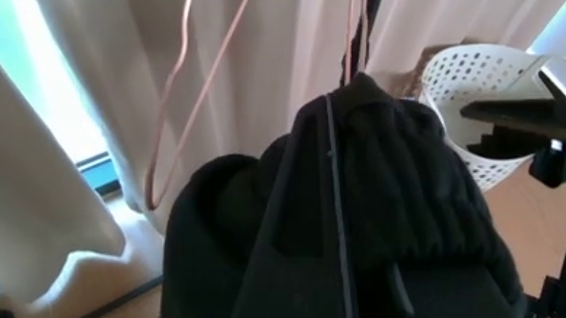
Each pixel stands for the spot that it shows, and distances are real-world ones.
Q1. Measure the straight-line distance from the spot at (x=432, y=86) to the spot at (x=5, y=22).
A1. 45.0 inches

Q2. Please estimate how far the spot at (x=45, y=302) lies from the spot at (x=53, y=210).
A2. 14.3 inches

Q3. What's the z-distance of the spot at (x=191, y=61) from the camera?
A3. 31.0 inches

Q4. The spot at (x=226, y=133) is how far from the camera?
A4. 42.0 inches

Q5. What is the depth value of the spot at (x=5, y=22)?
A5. 24.7 inches

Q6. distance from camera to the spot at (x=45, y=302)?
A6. 49.1 inches

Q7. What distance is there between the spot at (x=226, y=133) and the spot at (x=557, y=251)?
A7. 41.1 inches

